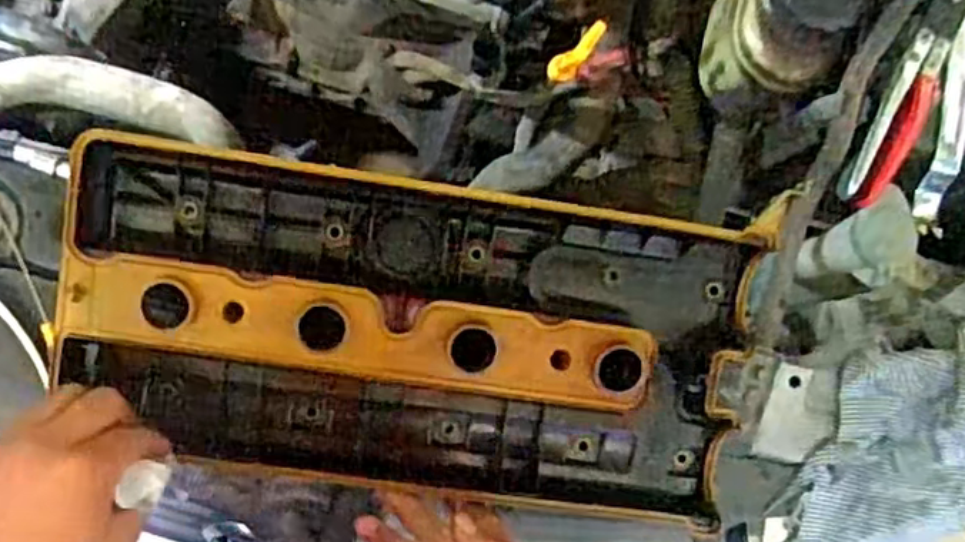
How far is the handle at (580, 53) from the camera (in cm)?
64.9
